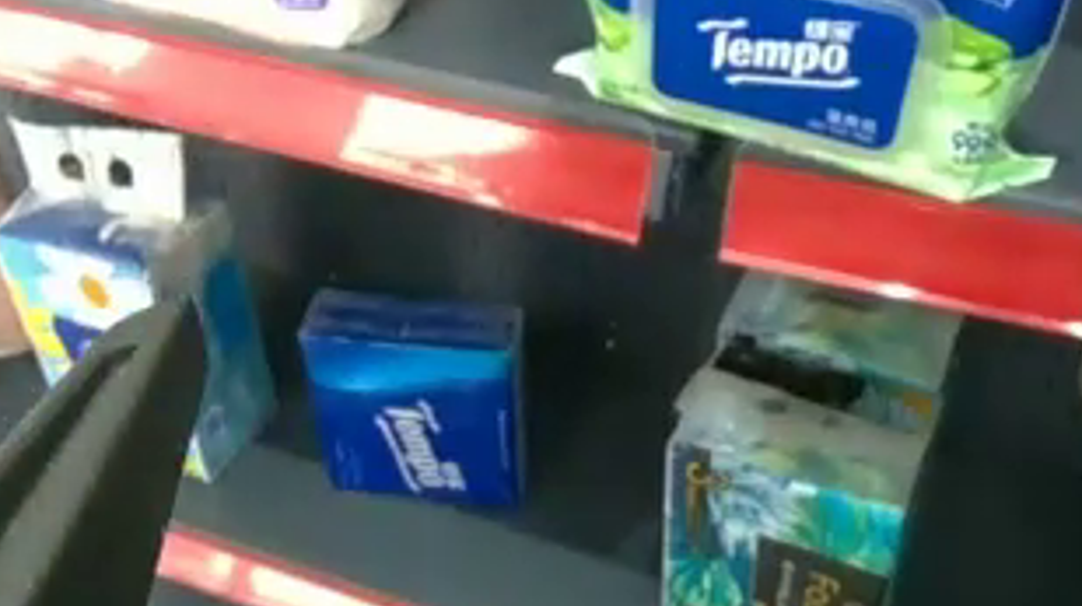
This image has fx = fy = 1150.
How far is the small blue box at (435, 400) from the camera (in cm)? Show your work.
Actual size: about 14.7 cm
Edges: (314, 389), (520, 408)
Size in the image = sqrt((520 - 314)^2 + (408 - 389)^2) = 207 px
Depth = focal length * actual size / size in the image = 1150 * 14.7 / 207 = 81.7 cm
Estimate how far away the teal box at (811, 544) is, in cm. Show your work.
Actual size: about 13.1 cm
Edges: (668, 504), (894, 568)
Size in the image = sqrt((894 - 668)^2 + (568 - 504)^2) = 235 px
Depth = focal length * actual size / size in the image = 1150 * 13.1 / 235 = 64.1 cm
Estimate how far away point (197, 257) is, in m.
0.804
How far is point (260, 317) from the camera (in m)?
1.057
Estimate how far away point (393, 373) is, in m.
0.786
